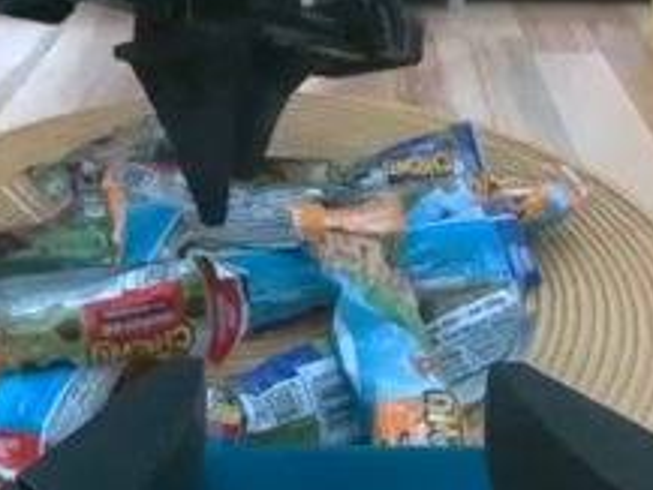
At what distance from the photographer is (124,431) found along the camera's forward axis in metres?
0.084

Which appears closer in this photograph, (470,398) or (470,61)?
(470,398)

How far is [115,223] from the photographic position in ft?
1.198

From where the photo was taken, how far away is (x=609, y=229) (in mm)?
432

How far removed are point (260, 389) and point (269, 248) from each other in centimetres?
8.0

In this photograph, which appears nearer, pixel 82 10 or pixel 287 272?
pixel 287 272

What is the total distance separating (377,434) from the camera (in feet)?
0.890

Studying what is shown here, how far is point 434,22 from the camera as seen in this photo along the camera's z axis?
0.685m

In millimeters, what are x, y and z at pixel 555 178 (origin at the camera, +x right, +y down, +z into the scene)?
(103, -30, 453)

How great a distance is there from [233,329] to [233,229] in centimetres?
5.3

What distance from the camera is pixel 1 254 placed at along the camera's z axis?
359 mm

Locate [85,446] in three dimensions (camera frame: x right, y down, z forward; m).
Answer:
(-0.020, 0.017, 0.080)

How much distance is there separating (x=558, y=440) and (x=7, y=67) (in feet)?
1.878

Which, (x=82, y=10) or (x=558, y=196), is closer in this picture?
(x=558, y=196)

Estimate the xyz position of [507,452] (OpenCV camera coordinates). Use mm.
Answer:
(18, 21, 99)

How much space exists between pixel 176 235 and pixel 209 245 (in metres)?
0.013

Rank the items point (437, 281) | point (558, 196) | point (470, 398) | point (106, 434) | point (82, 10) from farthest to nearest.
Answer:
point (82, 10) → point (558, 196) → point (437, 281) → point (470, 398) → point (106, 434)

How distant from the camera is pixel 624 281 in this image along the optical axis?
1.299 feet

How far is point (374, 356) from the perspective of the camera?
0.947 feet

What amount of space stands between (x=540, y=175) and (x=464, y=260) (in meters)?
0.103

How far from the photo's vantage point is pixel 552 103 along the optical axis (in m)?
0.564

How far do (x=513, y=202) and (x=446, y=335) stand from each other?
0.109 metres

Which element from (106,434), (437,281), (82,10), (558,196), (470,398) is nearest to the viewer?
(106,434)
